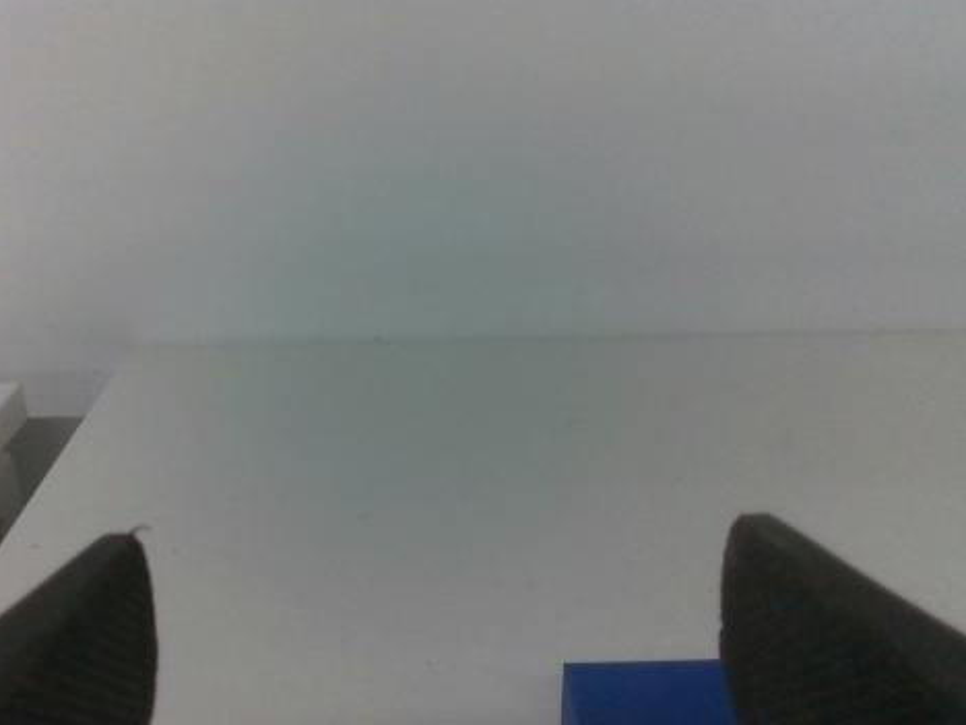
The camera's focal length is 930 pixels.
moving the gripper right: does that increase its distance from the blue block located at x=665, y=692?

nope

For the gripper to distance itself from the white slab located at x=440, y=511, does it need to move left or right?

left

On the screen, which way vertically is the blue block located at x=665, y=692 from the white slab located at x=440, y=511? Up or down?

down

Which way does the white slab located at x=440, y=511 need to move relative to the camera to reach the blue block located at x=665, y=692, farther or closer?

closer

